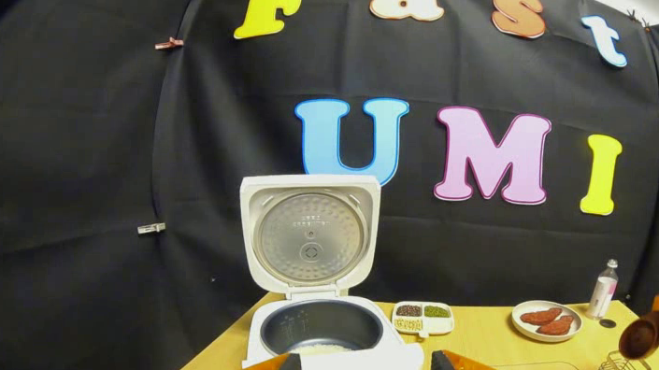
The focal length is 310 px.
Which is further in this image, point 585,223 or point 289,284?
point 585,223

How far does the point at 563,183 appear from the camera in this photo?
2.369ft

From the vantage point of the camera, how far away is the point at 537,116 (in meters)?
0.732

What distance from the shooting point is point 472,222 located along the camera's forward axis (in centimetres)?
79.4

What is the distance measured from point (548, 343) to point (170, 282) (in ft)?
3.893

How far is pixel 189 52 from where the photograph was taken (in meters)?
0.927

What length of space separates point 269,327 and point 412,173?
61.0 cm

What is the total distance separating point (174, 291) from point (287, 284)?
0.657 m

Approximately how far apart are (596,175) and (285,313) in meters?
1.027

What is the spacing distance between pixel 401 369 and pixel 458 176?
26.17 inches

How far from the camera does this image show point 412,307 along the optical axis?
720mm

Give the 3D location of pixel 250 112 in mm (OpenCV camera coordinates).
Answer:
(-257, -268, 917)

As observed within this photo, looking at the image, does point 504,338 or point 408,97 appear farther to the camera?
point 408,97

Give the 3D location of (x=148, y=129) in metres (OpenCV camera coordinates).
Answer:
(-0.627, -0.235, 0.883)

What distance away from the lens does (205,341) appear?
93.0 centimetres

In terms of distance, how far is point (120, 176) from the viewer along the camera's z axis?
0.780 m

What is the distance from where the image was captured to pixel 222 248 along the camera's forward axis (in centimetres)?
95.8

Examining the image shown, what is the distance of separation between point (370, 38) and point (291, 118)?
386 millimetres

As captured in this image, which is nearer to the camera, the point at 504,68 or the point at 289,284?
the point at 289,284

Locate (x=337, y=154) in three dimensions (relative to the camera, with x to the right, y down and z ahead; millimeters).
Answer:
(24, -103, 887)

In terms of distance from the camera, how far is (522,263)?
75.7 centimetres
